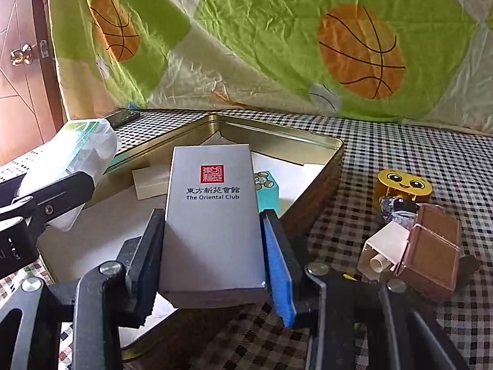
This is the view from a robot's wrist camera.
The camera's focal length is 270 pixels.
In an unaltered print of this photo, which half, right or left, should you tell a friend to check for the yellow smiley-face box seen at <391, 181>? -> Right.
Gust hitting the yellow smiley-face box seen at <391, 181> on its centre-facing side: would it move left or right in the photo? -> Right.
